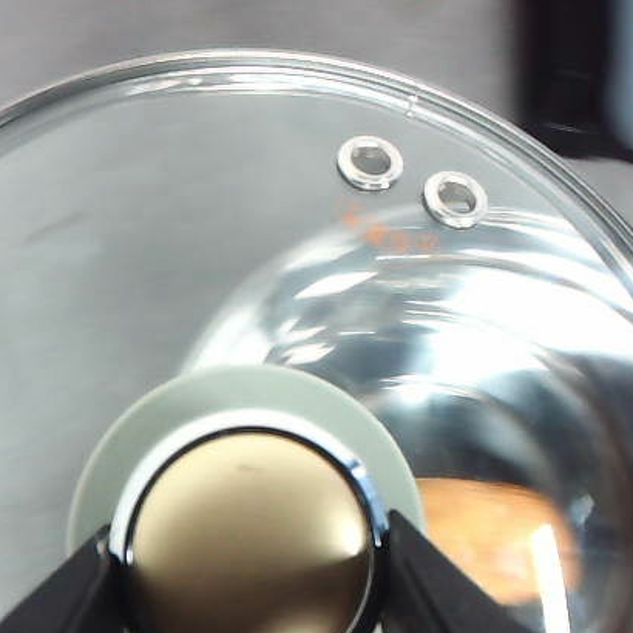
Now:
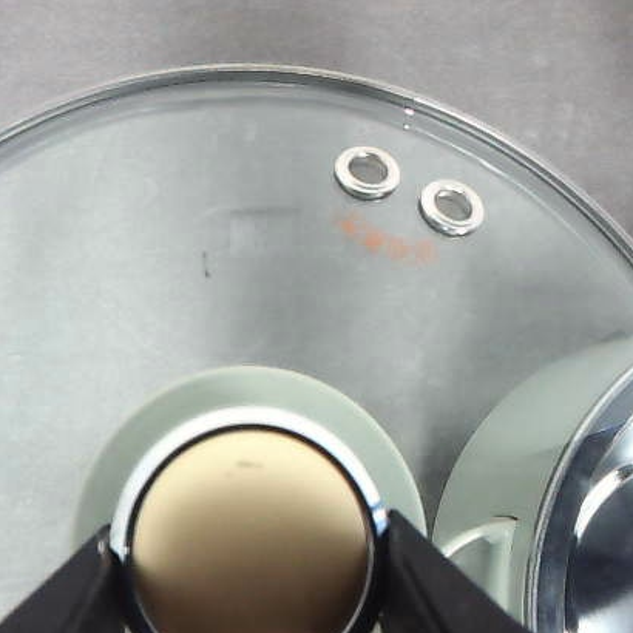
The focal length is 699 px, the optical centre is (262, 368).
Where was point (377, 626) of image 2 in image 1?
on the gripper
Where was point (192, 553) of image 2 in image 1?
moved
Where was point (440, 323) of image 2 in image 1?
[139, 333]
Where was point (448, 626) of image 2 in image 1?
on the gripper
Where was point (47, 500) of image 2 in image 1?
out of view
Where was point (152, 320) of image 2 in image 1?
out of view
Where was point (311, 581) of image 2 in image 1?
moved
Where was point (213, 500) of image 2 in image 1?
moved
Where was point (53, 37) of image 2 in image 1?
out of view
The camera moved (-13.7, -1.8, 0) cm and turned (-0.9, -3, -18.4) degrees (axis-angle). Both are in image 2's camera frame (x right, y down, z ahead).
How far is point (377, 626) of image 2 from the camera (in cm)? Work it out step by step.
Match in image 1: it moves with the camera, so can't triangulate
Estimated depth: about 11.4 cm
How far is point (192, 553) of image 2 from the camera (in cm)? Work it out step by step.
Match in image 1: it moved, so can't triangulate
Estimated depth: about 11.2 cm
